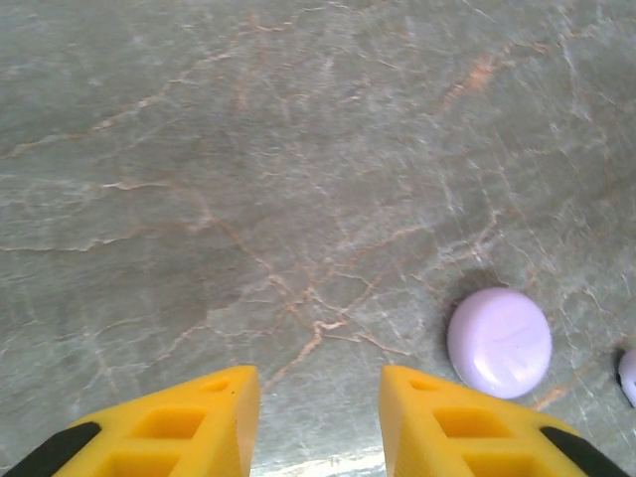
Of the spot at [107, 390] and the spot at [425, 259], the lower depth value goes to the spot at [107, 390].
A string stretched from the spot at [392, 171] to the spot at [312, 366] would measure 0.10 metres.
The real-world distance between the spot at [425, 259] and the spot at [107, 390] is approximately 0.14 metres.
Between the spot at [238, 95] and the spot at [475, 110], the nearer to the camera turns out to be the spot at [238, 95].
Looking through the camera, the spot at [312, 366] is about 0.17 metres away.
